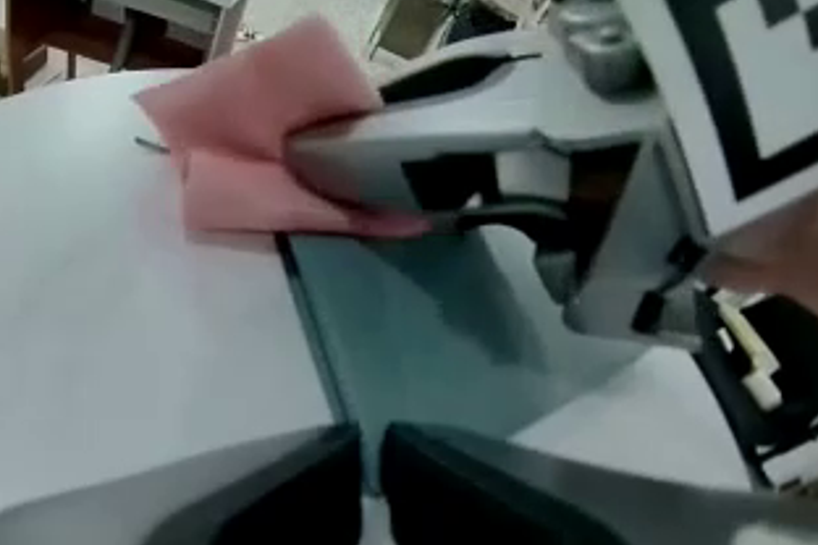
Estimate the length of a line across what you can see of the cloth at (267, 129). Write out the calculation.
Physical span ≈ 7.4 cm
Edges: (236, 52), (309, 232)
Apparent span = √((309 - 236)² + (232 - 52)²) = 194 px
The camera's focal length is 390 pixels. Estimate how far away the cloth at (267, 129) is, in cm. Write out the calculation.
Distance = focal length × physical span / apparent span = 390 × 7.4 / 194 = 14.9 cm
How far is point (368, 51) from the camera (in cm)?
325.5
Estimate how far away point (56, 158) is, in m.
0.136
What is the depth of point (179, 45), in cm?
118.8
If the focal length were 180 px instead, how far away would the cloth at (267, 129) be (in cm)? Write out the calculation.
Distance = focal length × physical span / apparent span = 180 × 7.4 / 194 = 6.9 cm
